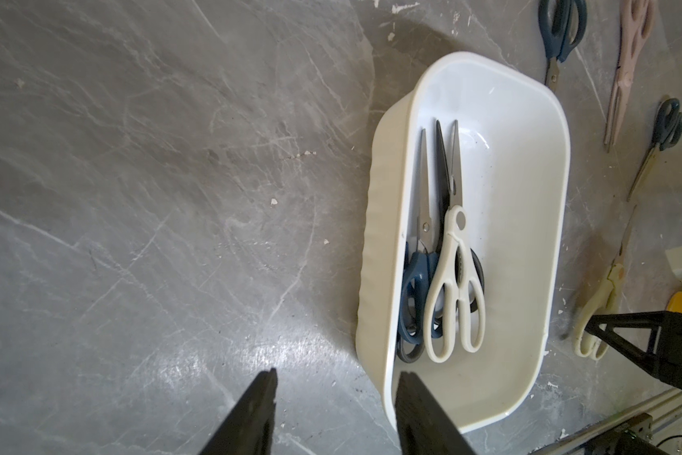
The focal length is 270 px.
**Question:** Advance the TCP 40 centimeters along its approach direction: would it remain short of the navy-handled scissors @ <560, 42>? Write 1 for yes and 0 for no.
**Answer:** 0

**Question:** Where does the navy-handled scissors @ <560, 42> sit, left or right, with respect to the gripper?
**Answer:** Right.

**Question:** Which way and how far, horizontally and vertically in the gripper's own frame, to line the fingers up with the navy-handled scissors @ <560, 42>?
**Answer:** 24.5 centimeters to the right, 12.9 centimeters up.

